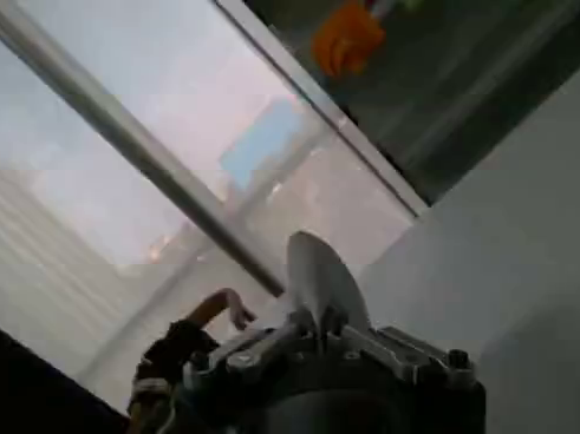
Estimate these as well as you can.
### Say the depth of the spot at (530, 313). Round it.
0.3 m.

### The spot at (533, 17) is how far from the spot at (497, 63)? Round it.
0.2 m.

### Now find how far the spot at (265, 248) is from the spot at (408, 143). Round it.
0.9 m.

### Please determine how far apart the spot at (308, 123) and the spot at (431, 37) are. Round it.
0.6 m.

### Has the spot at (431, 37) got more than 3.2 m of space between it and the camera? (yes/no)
No.

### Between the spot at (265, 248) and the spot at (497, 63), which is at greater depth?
The spot at (265, 248).

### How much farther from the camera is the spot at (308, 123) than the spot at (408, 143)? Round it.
0.4 m.

